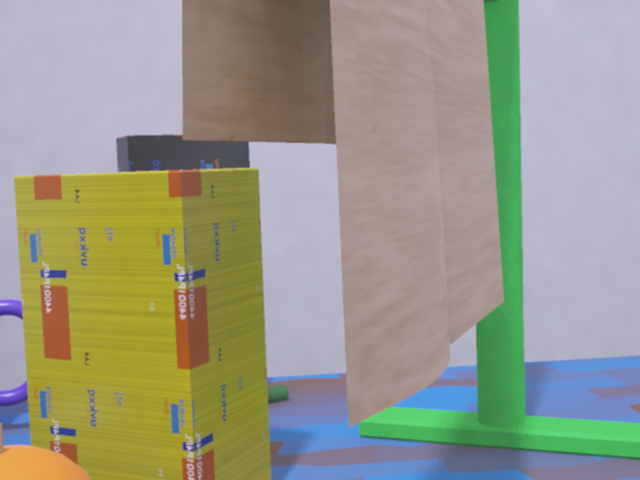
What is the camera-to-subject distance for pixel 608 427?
1.564ft

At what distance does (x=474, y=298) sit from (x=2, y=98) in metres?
3.117

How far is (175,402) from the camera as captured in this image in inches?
14.28

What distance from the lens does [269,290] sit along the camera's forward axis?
2987 millimetres

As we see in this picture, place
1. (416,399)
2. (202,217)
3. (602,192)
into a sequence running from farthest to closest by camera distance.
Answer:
(602,192) > (416,399) > (202,217)

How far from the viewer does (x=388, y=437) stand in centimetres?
50.5

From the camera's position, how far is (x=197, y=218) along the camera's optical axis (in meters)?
0.363

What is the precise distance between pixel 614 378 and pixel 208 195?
15.09 inches

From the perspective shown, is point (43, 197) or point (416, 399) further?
point (416, 399)

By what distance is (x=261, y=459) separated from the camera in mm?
414

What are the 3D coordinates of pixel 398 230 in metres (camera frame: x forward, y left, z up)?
(0.213, -0.019, 0.002)

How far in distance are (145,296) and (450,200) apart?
14.9cm

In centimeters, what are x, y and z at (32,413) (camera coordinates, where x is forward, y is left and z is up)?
(39.7, 13.0, -7.9)

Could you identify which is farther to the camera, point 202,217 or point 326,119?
point 202,217

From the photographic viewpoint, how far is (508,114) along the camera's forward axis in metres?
0.469

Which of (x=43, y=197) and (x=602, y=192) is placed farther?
(x=602, y=192)

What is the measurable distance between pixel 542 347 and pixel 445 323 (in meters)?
2.667

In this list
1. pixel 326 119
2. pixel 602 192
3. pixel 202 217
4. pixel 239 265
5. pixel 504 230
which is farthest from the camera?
pixel 602 192

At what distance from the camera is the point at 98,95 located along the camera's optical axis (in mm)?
3056

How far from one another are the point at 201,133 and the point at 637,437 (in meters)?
0.344

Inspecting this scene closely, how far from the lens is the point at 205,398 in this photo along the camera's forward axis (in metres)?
0.369

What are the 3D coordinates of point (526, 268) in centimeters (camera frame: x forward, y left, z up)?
(279.5, -65.9, -9.1)

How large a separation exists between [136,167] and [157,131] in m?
2.513
